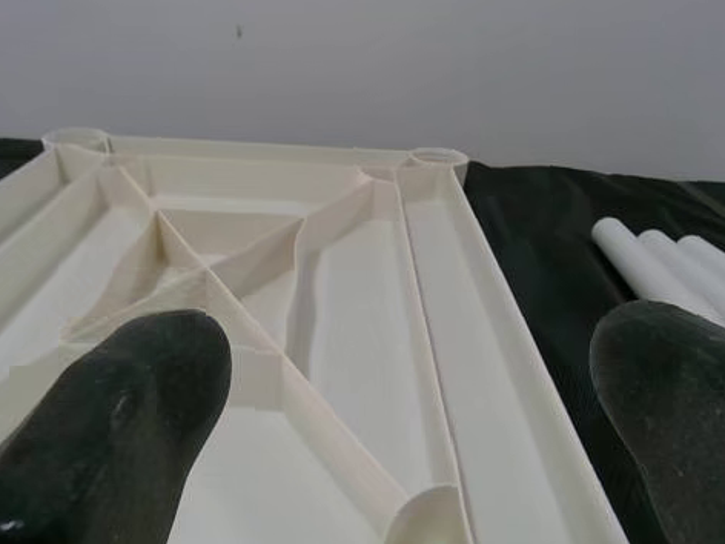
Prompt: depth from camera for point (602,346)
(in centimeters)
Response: Approx. 9.8 cm.

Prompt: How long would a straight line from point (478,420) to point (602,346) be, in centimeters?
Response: Approx. 18.9 cm.

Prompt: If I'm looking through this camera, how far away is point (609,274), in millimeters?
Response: Approx. 449 mm.

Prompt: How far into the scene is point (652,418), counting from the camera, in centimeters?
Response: Approx. 8.5 cm.

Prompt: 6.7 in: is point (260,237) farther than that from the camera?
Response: Yes.

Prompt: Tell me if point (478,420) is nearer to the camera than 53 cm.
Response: Yes.

